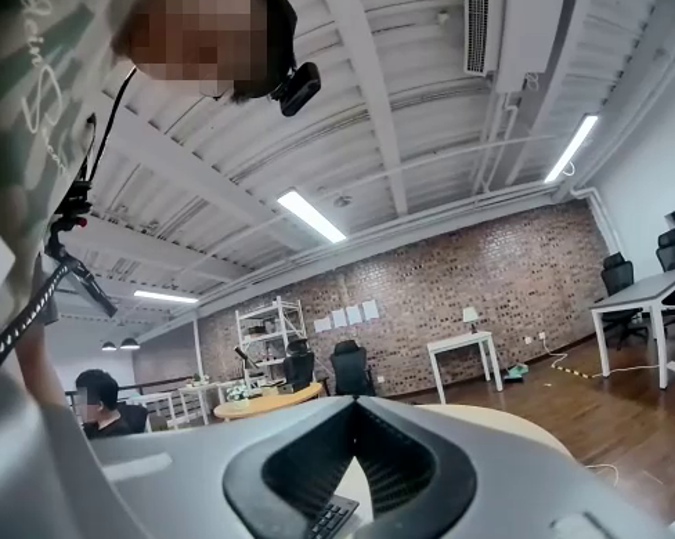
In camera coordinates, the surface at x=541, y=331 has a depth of 218.3 centimetres.
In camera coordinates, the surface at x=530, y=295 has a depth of 238.1 centimetres.
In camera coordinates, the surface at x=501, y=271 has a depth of 264.1 centimetres.
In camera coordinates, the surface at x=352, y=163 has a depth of 232.1 centimetres.
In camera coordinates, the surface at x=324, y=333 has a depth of 346.3 centimetres.
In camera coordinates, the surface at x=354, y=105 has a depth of 163.9 centimetres.
